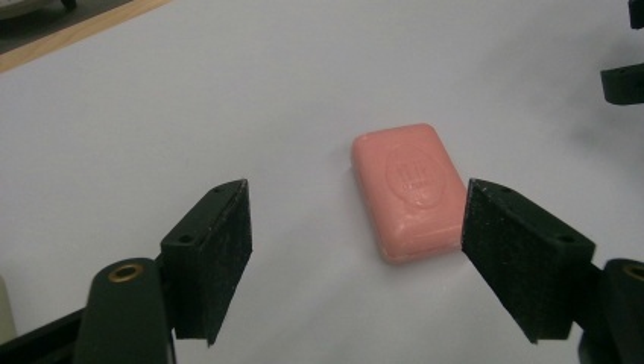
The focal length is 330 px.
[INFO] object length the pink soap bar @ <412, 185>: 76 millimetres
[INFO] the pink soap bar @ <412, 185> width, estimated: 52 millimetres
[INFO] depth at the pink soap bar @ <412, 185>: 178 millimetres
